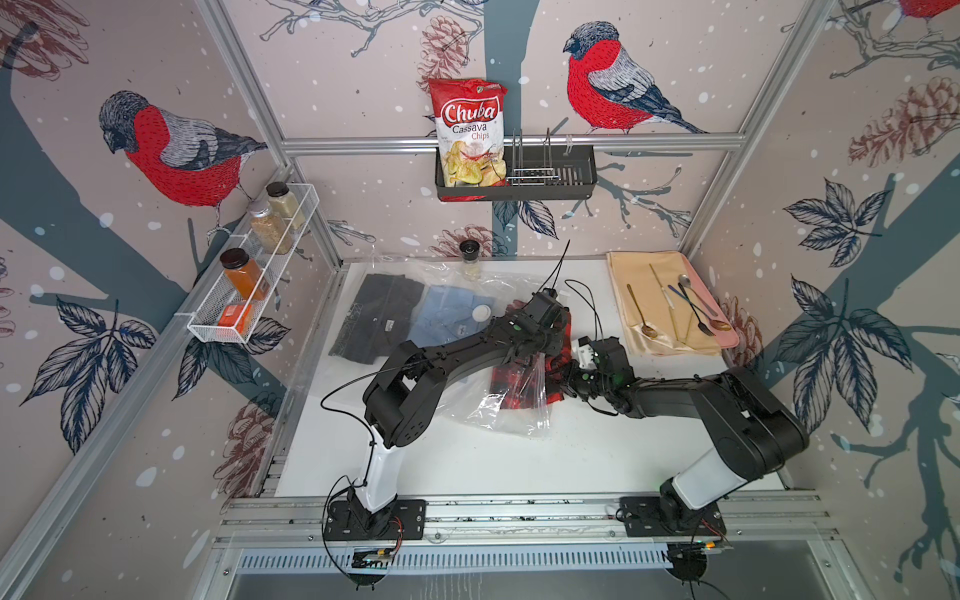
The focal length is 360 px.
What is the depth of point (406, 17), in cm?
77.7
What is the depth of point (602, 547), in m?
0.721
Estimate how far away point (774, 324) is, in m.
0.855
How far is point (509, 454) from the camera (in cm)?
83.2
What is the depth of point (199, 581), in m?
0.692
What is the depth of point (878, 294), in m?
0.639
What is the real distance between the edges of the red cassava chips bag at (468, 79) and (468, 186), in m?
0.233
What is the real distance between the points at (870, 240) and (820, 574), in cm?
63.6
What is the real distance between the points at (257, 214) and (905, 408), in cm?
123.6
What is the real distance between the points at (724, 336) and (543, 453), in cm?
62.2
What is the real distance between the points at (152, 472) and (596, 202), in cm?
120.2
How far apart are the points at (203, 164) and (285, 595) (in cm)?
111.1
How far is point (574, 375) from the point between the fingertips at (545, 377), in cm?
10.6
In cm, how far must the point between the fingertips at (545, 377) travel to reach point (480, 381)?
16.9
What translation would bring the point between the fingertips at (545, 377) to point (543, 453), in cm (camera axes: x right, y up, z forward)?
-1.9, -15.4, -8.8
